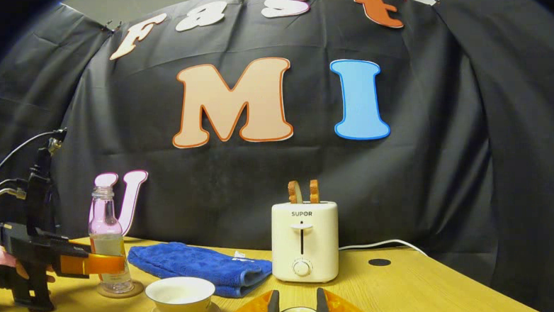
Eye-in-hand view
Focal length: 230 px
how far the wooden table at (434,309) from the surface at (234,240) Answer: approx 63.0 centimetres
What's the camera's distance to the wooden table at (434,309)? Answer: I'd estimate 18.9 centimetres.
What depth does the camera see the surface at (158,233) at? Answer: I'd say 73.6 centimetres.
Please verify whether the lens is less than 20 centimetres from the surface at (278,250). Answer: nope
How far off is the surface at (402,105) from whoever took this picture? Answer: Estimated at 64.0 centimetres.
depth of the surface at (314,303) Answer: The camera is 28.7 centimetres from the surface at (314,303).
